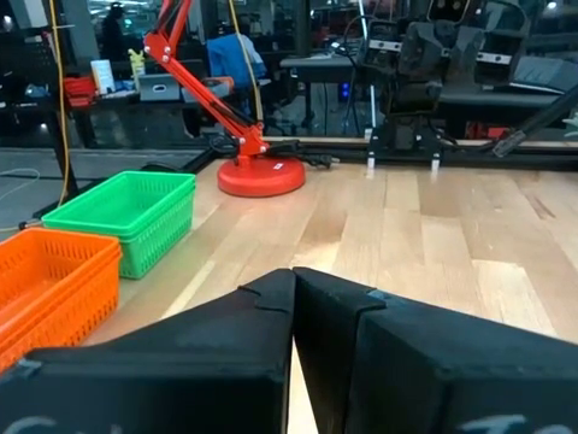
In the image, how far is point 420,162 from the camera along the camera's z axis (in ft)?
2.36

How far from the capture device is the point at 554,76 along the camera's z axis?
95.0 centimetres

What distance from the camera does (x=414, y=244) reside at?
475 mm

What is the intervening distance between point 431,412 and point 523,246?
1.617 feet

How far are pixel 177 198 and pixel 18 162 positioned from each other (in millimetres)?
4029

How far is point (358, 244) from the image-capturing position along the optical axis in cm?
47.8

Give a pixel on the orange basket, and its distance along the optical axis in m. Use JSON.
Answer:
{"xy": [0, 301], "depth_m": 0.342}

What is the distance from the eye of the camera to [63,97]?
2.13 metres

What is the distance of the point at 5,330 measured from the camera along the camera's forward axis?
242mm

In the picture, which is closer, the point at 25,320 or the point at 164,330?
the point at 164,330

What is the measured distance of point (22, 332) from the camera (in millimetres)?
258

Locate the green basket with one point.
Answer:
[127, 217]

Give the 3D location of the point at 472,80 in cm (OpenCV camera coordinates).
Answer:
(23.6, -17.7, 52.5)

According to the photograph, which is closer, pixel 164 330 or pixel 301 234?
pixel 164 330

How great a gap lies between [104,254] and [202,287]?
0.11 meters

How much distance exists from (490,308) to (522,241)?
0.15 metres

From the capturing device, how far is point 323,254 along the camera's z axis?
1.496ft

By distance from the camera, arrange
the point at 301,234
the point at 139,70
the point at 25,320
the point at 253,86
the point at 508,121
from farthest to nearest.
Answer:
the point at 253,86 → the point at 139,70 → the point at 508,121 → the point at 301,234 → the point at 25,320

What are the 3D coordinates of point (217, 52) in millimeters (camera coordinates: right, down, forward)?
(-471, -1070, 2508)
